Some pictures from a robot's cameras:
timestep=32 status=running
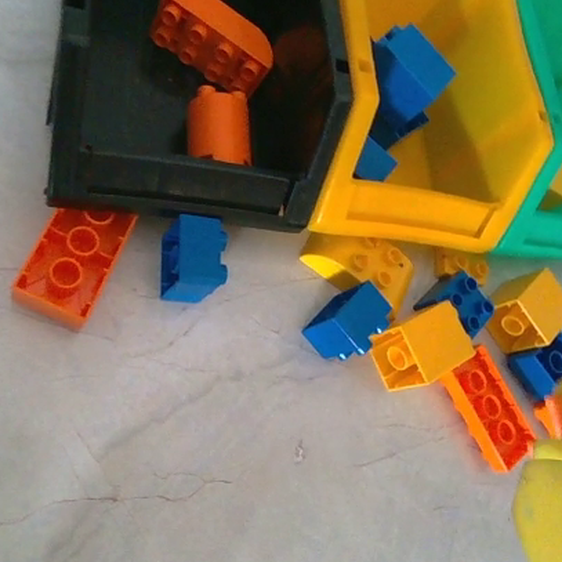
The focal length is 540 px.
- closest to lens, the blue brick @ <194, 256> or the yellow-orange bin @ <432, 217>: the blue brick
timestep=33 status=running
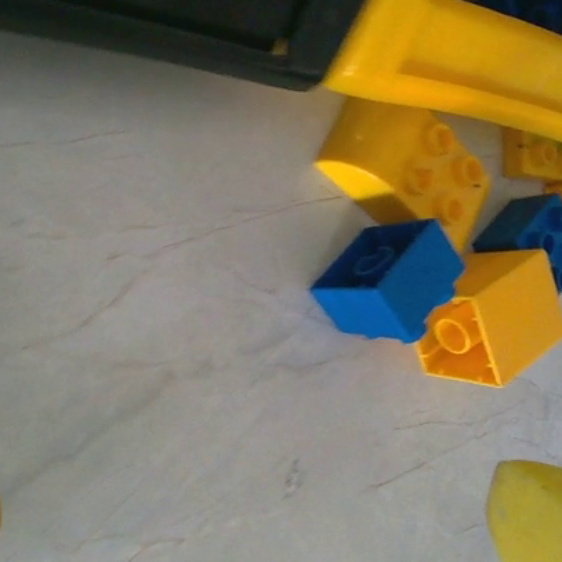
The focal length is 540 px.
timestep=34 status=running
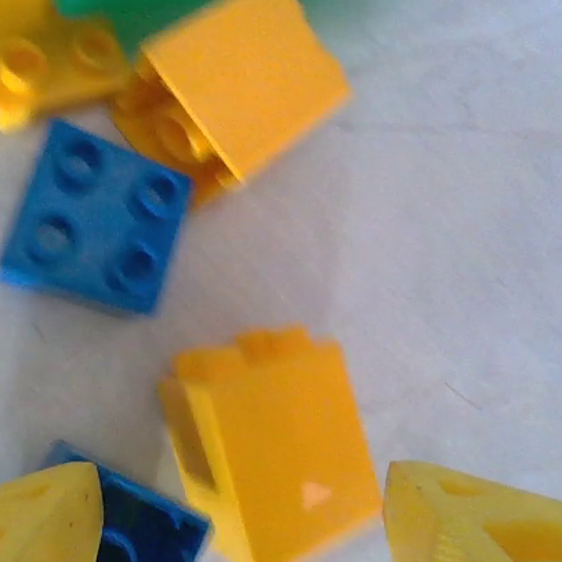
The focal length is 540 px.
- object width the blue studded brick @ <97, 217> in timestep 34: 1.2in
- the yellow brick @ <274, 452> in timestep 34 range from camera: 4.1in
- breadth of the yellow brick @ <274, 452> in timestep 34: 1.7in
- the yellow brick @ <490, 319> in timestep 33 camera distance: 6.5in
